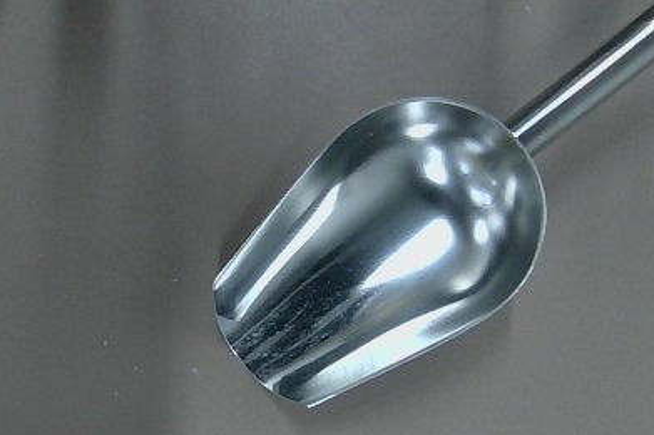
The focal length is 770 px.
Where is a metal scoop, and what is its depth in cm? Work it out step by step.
Pixel: (408, 233)
Endpoints: (409, 101), (542, 235)
Apparent size = sqrt((542 - 409)**2 + (235 - 101)**2) = 189 px
Physical size ~ 7.7 cm
Distance from the camera = focal length * physical size / apparent size = 770 * 7.7 / 189 = 31.4 cm
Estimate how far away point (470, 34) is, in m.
0.357
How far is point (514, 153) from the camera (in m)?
0.311
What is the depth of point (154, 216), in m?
0.362
